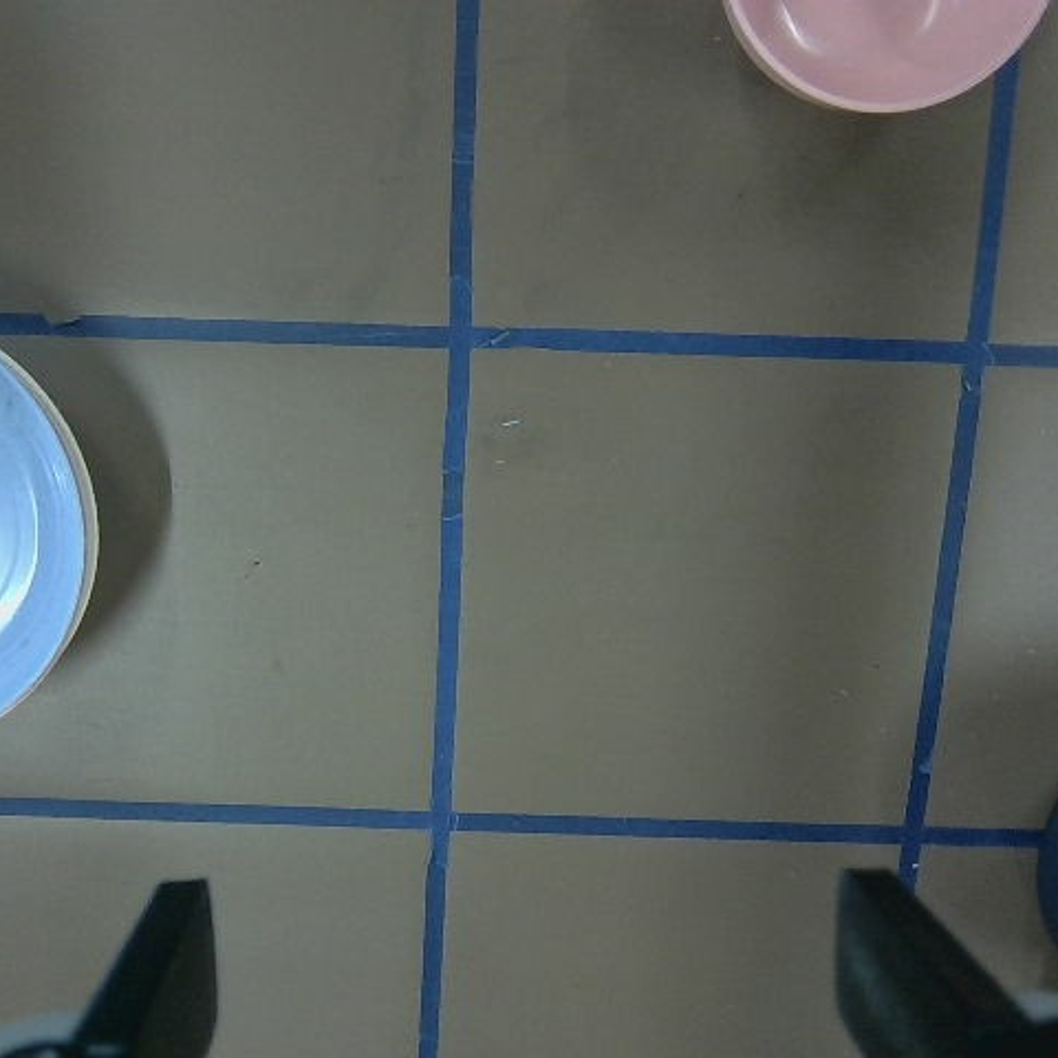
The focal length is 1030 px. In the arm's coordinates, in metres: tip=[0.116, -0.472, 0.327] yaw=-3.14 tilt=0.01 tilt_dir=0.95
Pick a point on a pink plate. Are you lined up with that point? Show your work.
Pink plate: pixel (882, 56)
Spot straight below the gripper: (474, 566)
Offset right in the picture ≈ 0.178 m
Offset up in the picture ≈ 0.222 m
Picture right, in the arm's axes = (cos(yaw), sin(yaw)) = (cos(-3.14), sin(-3.14)) = (-1.000, -0.002)
Picture up, in the arm's axes = (-sin(yaw), cos(yaw)) = (0.002, -1.000)
Move = offset right · picture right + offset up · picture up = 0.178 · (-1.000, -0.002) + 0.222 · (0.002, -1.000) = (-0.178, -0.222) m
Goal = tip + move = (0.116, -0.472) + (-0.178, -0.222) = (-0.062, -0.694) m
Length of the move = √((-0.178)² + (-0.222)²) = 0.285 m
Lined up (within 0.02 m)? 0.285 ≥ 0.02, so no
